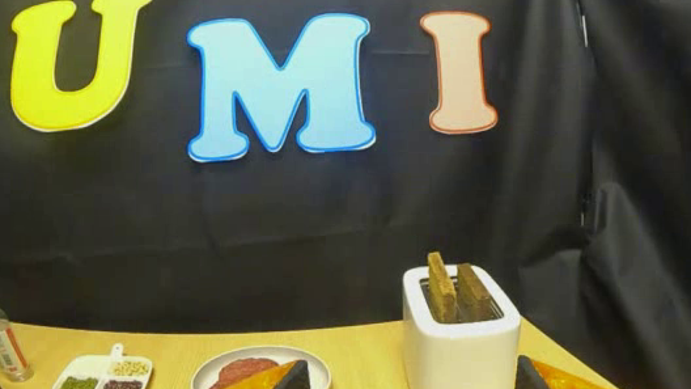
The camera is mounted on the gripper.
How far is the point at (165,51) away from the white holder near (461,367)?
Approx. 781mm
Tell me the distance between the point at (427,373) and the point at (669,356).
Approx. 564mm
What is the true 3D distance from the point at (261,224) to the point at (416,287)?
Approx. 396mm
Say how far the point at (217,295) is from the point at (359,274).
Approx. 294mm
